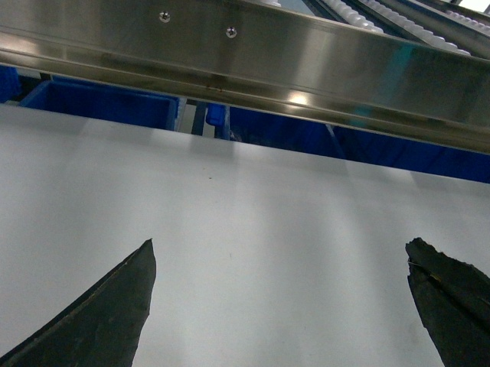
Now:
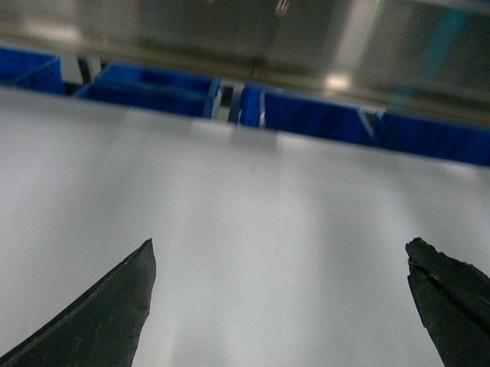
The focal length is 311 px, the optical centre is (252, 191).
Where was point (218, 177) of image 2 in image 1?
[177, 187]
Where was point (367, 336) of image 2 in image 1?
[310, 331]
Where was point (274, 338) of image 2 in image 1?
[226, 338]
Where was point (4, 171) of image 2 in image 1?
out of view
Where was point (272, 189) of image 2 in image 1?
[228, 199]
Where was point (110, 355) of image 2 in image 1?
on the gripper
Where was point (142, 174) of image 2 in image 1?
[101, 187]
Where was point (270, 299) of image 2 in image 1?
[224, 302]
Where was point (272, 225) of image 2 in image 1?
[227, 233]
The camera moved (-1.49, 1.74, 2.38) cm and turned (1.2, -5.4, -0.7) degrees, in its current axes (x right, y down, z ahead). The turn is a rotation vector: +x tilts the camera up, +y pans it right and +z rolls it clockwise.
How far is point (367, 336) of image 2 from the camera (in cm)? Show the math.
Match in image 1: (310, 331)
Lens distortion: small
Corrected for the turn = (310, 331) rotated by (-1.2, 5.4, 0.7) degrees = (340, 343)
Disparity in x = 340 - 367 = -27 px
Pixels from centre = 340 - 252 = 88 px
Depth = (focal length * move right - pixels from centre * move ahead) / disparity = (311 * (-1.49) - 88 * 2.38) / (-27) = (-463.39 - 209.44) / (-27) = -672.83 / (-27) = 24.9 cm
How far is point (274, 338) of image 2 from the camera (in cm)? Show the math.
Match in image 1: (226, 338)
Lens distortion: small
Corrected for the turn = (226, 338) rotated by (-1.2, 5.4, 0.7) degrees = (253, 345)
Disparity in x = 253 - 274 = -21 px
Pixels from centre = 253 - 252 = 1 px
Depth = (focal length * move right - pixels from centre * move ahead) / disparity = (311 * (-1.49) - 1 * 2.38) / (-21) = (-463.39 - 2.38) / (-21) = -465.77 / (-21) = 22.2 cm
